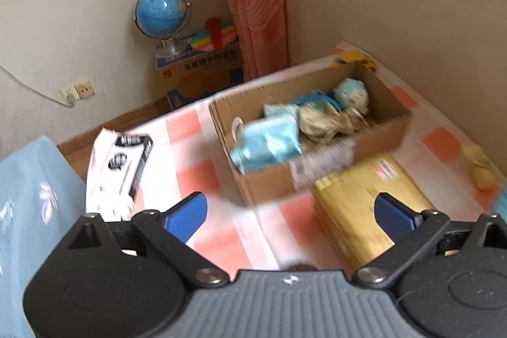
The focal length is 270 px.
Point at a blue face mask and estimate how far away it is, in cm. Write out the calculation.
Location: (266, 143)
Endpoints: (236, 146), (298, 136)
Size in pixels = √((298 - 236)² + (146 - 136)²) = 63 px
True size ≈ 7.2 cm
Distance from the camera = focal length × true size / size in pixels = 270 × 7.2 / 63 = 30.9 cm
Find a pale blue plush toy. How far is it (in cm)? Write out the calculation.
Location: (349, 93)
Endpoints: (334, 89), (368, 99)
Size in pixels = √((368 - 334)² + (99 - 89)²) = 35 px
True size ≈ 5.3 cm
Distance from the camera = focal length × true size / size in pixels = 270 × 5.3 / 35 = 40.9 cm
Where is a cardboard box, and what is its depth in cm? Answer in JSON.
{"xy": [274, 182], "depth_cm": 29.0}
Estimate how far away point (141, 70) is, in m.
1.101
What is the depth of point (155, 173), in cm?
36.0
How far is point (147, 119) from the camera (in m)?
1.254
